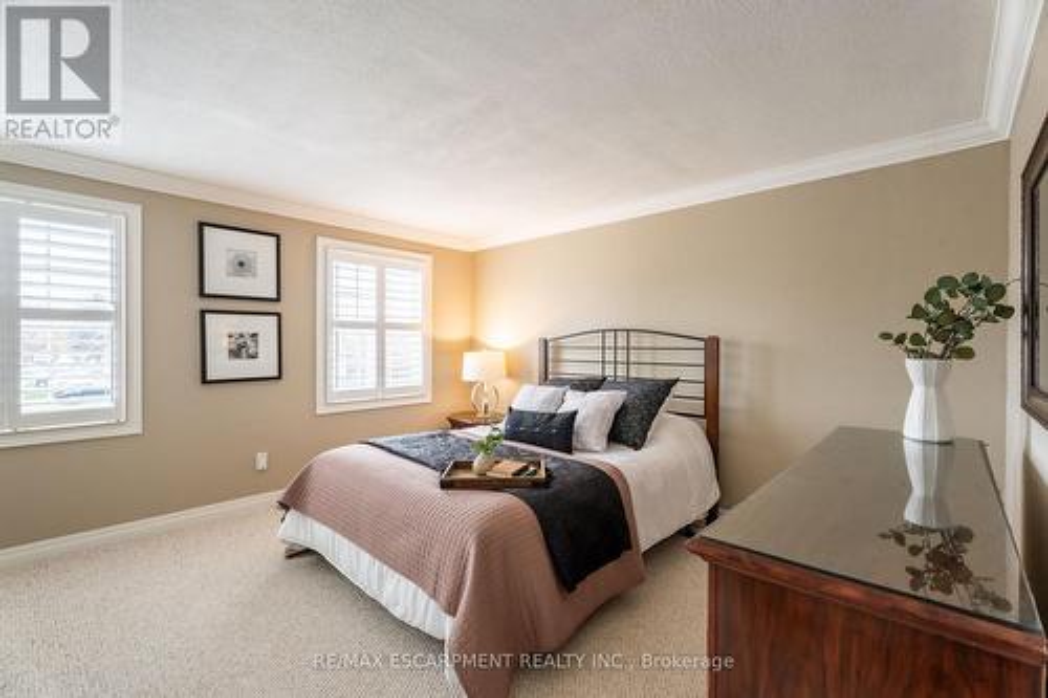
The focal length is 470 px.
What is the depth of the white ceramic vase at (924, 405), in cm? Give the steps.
Edge pixels: (930, 358), (928, 443)
Actual size ≈ 31.6 cm
Apparent size = √((930 - 928)² + (443 - 358)²) = 85 px
Distance from the camera = focal length · actual size / apparent size = 470 · 31.6 / 85 = 174.7 cm
